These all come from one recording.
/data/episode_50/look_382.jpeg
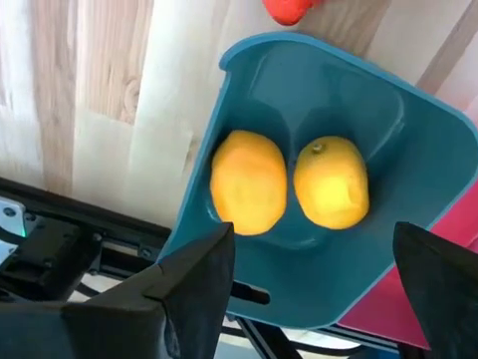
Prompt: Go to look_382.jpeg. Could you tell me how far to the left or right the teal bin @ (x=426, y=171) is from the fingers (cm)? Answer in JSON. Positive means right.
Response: {"right_cm": 8.1}

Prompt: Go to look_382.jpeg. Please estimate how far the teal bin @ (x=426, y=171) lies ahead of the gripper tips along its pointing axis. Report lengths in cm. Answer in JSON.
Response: {"answer_cm": 10.1}

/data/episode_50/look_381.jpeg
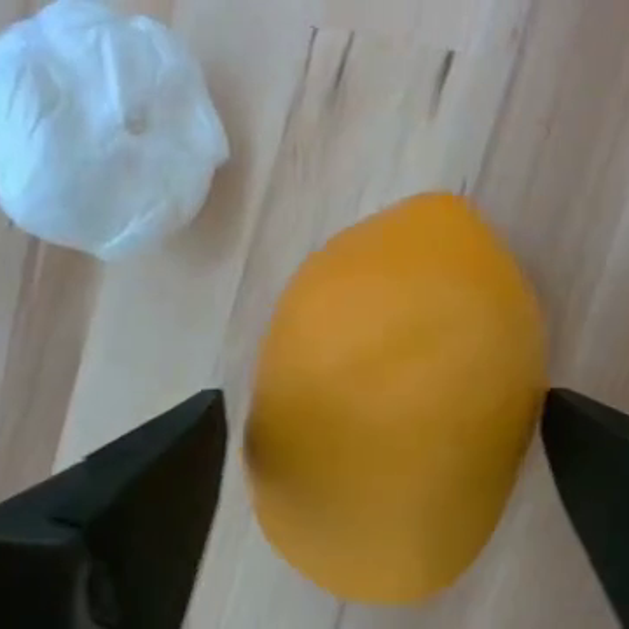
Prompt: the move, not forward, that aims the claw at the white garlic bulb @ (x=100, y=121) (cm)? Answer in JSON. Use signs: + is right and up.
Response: {"right_cm": -6.0, "up_cm": 5.4}

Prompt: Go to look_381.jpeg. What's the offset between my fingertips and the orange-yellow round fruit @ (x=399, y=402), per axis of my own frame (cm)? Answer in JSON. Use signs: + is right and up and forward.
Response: {"right_cm": 0.1, "up_cm": 1.1, "forward_cm": -1.5}

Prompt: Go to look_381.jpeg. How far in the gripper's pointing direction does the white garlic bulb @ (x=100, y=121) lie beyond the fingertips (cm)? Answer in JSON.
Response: {"answer_cm": 3.0}

